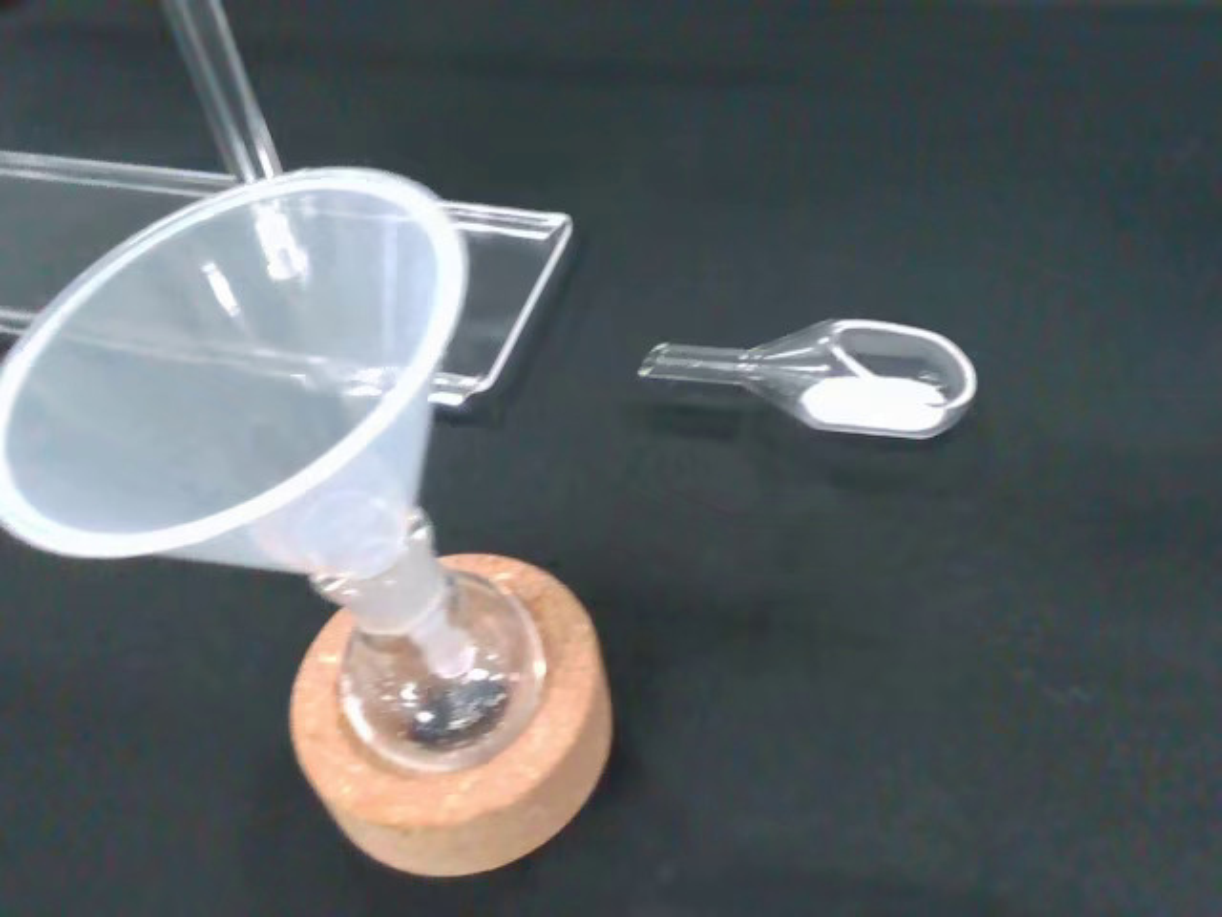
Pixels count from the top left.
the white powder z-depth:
0.37 meters
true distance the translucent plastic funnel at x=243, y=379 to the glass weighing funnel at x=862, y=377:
0.20 meters
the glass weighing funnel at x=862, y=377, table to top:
0.02 meters
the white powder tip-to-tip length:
0.04 meters
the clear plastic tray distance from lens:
0.49 meters
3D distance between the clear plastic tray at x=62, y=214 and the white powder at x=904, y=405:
0.35 meters
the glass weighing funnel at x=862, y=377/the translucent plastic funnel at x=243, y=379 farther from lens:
The glass weighing funnel
